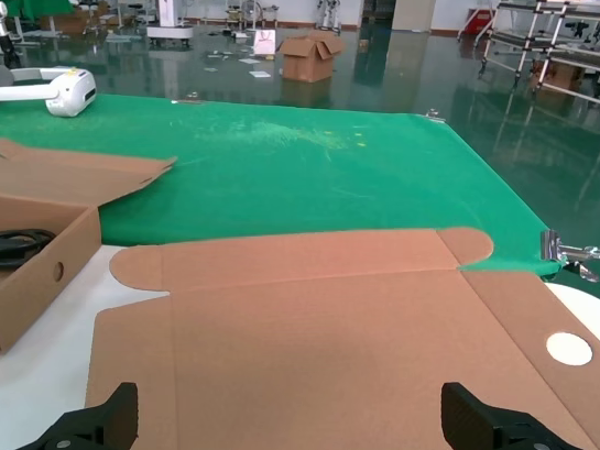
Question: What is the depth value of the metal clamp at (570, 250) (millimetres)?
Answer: 502 millimetres

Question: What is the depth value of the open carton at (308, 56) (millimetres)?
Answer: 3598 millimetres

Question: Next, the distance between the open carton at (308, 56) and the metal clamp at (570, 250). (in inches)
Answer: 133.9 inches

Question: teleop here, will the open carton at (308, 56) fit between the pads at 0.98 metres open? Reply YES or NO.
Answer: YES

